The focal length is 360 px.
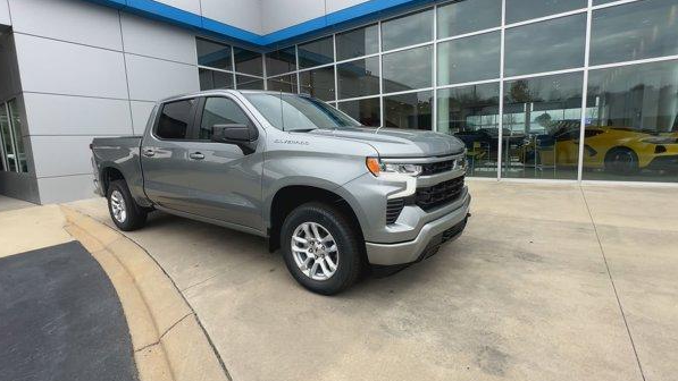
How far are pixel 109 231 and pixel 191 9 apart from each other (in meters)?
7.89

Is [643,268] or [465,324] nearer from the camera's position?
[465,324]

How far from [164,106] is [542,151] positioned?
851 centimetres

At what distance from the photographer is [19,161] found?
8.75 m

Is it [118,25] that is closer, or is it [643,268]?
[643,268]

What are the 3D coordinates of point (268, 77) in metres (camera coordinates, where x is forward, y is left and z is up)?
(13.59, 2.72, 4.36)

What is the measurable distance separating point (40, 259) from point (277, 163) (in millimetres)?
3649

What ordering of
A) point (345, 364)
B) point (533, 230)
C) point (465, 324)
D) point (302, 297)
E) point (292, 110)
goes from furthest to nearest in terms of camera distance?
point (533, 230) > point (292, 110) > point (302, 297) > point (465, 324) > point (345, 364)

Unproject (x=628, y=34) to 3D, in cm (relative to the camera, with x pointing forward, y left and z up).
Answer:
(779, -630, 340)

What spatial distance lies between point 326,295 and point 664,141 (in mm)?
8588

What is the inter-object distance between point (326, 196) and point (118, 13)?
30.9 ft

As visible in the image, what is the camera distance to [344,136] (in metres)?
3.11

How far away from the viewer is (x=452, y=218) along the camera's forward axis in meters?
3.13

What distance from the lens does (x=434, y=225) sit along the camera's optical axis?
2.90 m

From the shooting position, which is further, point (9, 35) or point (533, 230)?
point (9, 35)

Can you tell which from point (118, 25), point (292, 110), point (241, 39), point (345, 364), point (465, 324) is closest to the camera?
point (345, 364)

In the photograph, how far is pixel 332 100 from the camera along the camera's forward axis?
12.2m

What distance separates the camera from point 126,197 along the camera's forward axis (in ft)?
16.9

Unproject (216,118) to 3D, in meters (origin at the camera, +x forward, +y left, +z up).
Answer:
(3.89, 1.35, 0.80)

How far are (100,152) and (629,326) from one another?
6614 mm

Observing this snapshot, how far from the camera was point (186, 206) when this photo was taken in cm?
425

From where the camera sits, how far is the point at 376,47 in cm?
1103

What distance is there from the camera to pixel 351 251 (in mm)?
2866
